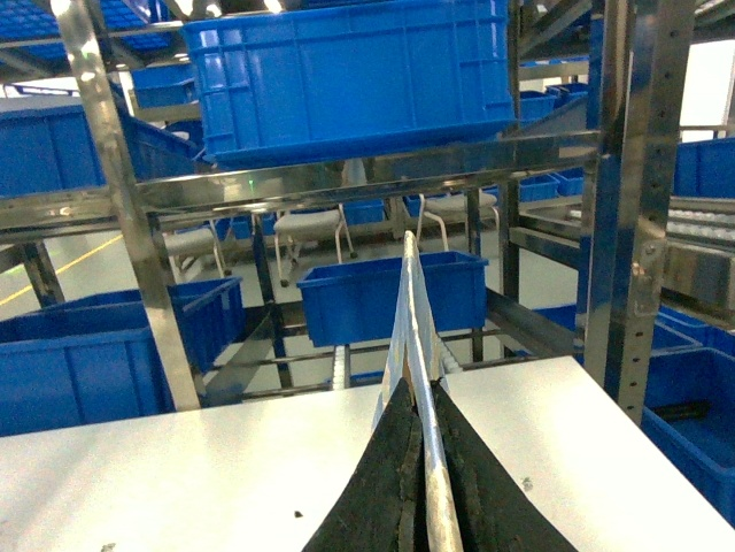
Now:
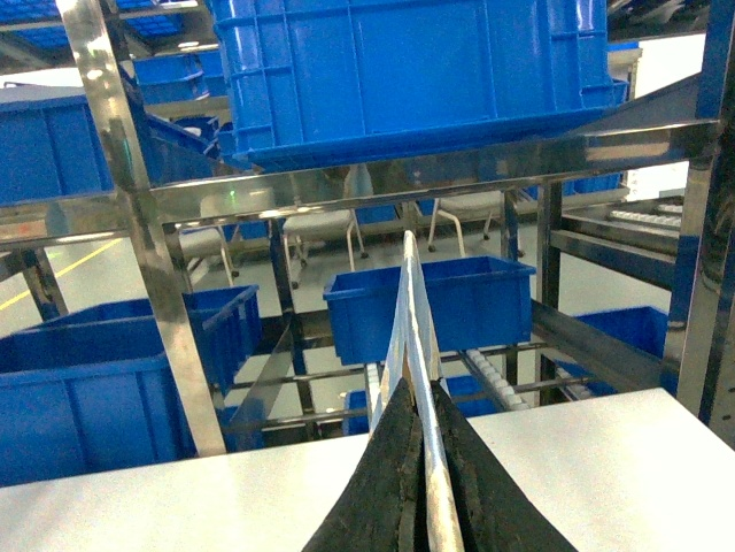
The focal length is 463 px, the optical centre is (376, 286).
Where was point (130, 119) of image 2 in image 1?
[119, 127]
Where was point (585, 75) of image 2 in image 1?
[488, 93]
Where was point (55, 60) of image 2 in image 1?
[55, 70]
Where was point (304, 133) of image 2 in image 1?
[260, 140]
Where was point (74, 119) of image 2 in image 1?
[73, 125]
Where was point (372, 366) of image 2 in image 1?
[340, 347]
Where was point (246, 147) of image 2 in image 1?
[213, 151]
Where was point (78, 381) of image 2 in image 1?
[73, 349]
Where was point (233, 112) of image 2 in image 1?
[204, 122]
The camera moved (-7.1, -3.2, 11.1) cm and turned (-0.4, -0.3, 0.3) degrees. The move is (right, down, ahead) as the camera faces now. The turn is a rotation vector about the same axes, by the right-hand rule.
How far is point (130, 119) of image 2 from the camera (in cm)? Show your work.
In image 1: (119, 127)
Lens distortion: small
Without the rotation = (119, 127) rotated by (0.4, 0.3, -0.3) degrees = (121, 125)
Disparity in x = 121 − 130 = -9 px, too small to triangulate
Depth ≈ 45.6 cm
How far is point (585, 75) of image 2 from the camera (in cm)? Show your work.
In image 1: (488, 93)
Lens distortion: small
Without the rotation = (488, 93) rotated by (0.4, 0.3, -0.3) degrees = (490, 88)
Disparity in x = 490 − 585 = -95 px
Pixels from centre = 490 − 376 = 114 px
Depth = (focal length × move right − pixels from centre × move ahead) ÷ disparity = (463 × (-7.1) − 114 × 11.1) ÷ (-95) = (-3287.3 − 1265.4) ÷ (-95) = -4552.7 ÷ (-95) = 47.9 cm
